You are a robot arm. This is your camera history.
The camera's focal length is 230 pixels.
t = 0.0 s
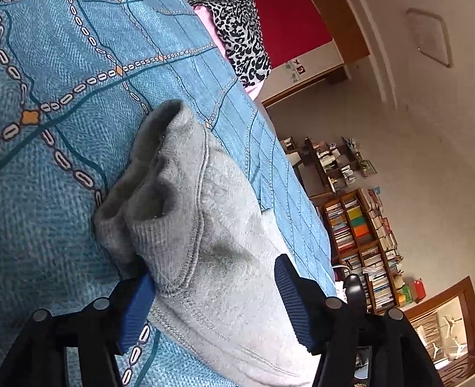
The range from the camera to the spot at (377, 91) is 391 centimetres.
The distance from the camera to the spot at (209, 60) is 54 centimetres.
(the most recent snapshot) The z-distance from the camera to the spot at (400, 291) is 179 centimetres.
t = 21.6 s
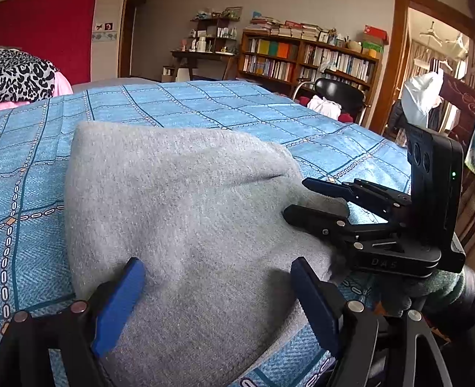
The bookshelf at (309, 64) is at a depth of 204 centimetres.
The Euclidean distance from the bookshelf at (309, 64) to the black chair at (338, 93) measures 70 centimetres.
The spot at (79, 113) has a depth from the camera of 45 centimetres.
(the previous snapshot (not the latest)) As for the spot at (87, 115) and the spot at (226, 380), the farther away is the spot at (226, 380).
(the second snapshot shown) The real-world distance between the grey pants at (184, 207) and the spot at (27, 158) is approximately 33 centimetres.
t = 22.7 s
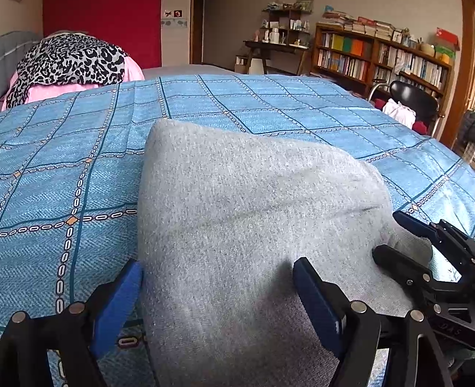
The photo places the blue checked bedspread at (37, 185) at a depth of 21 centimetres.
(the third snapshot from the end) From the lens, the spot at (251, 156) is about 55 centimetres away.
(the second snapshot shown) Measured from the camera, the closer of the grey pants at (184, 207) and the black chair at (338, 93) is the grey pants.
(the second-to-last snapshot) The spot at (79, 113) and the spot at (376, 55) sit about 230 centimetres from each other.
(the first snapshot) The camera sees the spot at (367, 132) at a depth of 357 centimetres.
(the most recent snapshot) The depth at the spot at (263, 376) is 8 centimetres.
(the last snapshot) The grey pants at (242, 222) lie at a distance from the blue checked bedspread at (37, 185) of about 28 centimetres.
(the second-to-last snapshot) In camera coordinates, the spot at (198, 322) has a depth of 9 centimetres.
